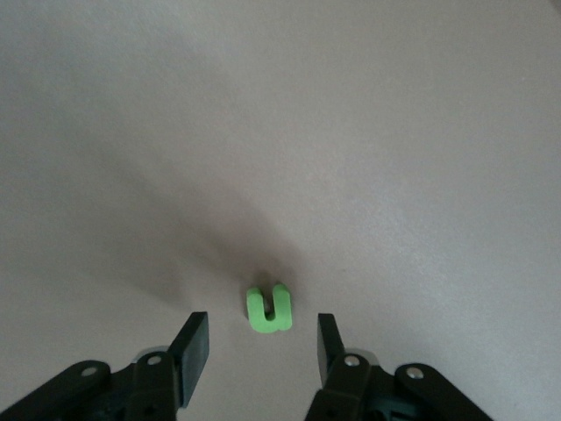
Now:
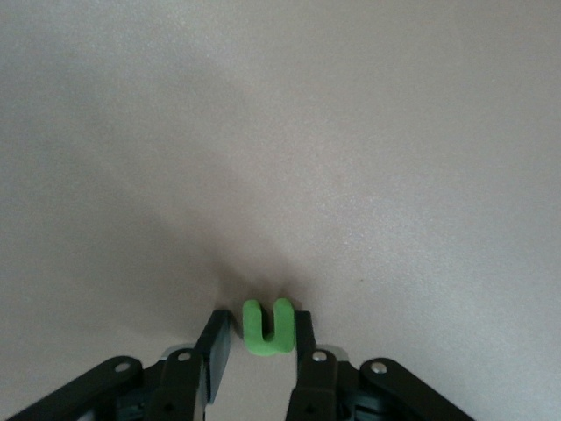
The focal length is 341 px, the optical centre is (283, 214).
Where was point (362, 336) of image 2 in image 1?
[345, 320]
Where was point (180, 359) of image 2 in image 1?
on the gripper
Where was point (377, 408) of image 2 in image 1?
on the gripper
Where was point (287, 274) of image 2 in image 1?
[277, 261]
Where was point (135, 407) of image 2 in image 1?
on the gripper
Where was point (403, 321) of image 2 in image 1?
[383, 307]
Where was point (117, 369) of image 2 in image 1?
on the gripper
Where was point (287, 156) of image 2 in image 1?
[281, 151]
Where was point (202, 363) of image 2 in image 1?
on the gripper
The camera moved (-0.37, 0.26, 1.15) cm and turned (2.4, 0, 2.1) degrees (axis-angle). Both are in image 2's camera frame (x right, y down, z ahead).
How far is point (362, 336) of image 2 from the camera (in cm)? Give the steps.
Match in image 1: (345, 320)
Lens distortion: small
Corrected for the turn = (345, 320) rotated by (-2.4, 0, -2.1) degrees = (350, 333)
Disparity in x = 350 - 362 = -12 px
Pixels from centre = 350 - 283 = 67 px
Depth = (focal length · move right - pixels from centre · move ahead) / disparity = (341 · (-0.37) - 67 · 1.15) / (-12) = (-126.17 - 77.05) / (-12) = -203.22 / (-12) = 16.9 cm
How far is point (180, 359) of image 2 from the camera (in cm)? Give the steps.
Match in image 1: it moves with the camera, so can't triangulate
Estimated depth ≈ 11.6 cm
